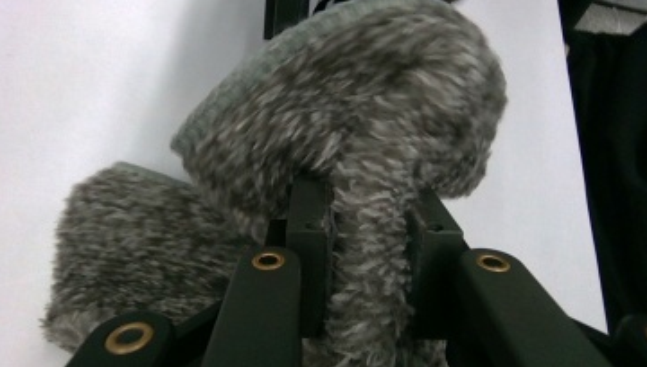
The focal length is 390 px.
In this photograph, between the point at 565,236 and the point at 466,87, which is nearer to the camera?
the point at 466,87

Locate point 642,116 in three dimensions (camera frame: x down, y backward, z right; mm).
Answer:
(-48, -275, 227)

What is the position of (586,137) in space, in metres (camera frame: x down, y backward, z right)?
(-0.033, -0.283, 0.192)

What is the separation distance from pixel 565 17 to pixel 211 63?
1.474 ft

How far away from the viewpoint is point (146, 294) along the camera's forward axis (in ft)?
0.435

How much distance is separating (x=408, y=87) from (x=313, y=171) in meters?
0.029

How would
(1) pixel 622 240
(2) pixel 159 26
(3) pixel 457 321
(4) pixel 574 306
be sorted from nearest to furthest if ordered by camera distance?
(3) pixel 457 321 < (4) pixel 574 306 < (2) pixel 159 26 < (1) pixel 622 240

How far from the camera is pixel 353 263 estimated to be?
81 millimetres

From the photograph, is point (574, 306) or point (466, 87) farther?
point (574, 306)

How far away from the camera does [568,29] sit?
1.238 feet

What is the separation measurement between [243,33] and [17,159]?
115mm

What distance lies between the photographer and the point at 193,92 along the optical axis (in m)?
0.180

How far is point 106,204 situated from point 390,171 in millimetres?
109

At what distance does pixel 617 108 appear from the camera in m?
0.280

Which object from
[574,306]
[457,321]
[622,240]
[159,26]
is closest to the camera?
[457,321]

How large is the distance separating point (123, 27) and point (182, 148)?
130 mm

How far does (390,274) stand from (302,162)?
0.032 metres

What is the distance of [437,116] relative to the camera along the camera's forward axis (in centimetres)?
8.5

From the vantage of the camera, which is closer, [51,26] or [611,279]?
[51,26]

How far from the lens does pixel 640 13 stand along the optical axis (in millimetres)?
1133

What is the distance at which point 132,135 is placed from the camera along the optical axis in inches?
6.71

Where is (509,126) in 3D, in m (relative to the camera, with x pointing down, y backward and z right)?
(-0.028, -0.195, 0.093)

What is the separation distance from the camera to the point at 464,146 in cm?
8.9
